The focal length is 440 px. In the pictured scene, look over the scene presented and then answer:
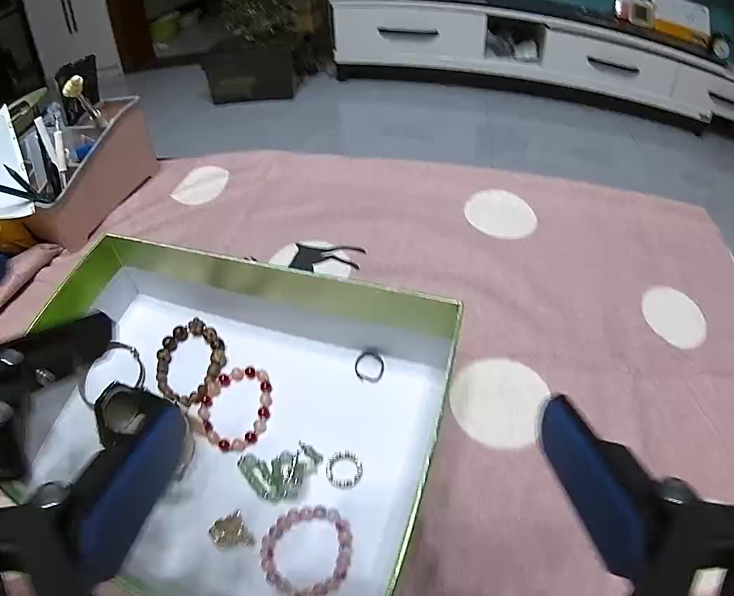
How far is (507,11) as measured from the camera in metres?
1.305

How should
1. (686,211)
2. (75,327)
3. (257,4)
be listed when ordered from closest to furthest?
1. (75,327)
2. (686,211)
3. (257,4)

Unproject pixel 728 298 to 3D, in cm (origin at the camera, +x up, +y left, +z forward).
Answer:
(-0.5, -36.2, 32.3)

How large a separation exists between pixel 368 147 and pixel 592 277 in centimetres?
110.6

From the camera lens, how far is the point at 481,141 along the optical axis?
1.348 meters

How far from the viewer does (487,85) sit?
159.8 cm

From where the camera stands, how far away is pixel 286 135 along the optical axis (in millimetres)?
1414

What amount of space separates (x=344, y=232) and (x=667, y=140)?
1.721 meters

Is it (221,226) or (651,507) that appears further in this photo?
(221,226)

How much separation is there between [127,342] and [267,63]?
1.510 metres

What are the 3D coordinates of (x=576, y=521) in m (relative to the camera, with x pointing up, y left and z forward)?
(-0.140, -0.129, 0.220)

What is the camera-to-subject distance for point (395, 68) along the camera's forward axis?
63.59 inches

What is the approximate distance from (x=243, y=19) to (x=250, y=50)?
0.929 feet

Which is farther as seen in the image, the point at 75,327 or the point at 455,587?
the point at 455,587

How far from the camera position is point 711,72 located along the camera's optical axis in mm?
1199

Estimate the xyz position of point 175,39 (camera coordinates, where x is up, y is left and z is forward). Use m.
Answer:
(1.898, 1.424, 2.570)

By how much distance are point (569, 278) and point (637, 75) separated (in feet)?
5.260

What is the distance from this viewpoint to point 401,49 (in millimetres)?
1516

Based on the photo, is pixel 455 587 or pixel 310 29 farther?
pixel 310 29

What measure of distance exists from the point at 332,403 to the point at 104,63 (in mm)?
2838

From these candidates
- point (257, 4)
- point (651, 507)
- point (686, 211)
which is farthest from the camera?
point (257, 4)

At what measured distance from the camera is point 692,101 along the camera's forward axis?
132.6 cm

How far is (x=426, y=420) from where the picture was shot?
27.2 cm
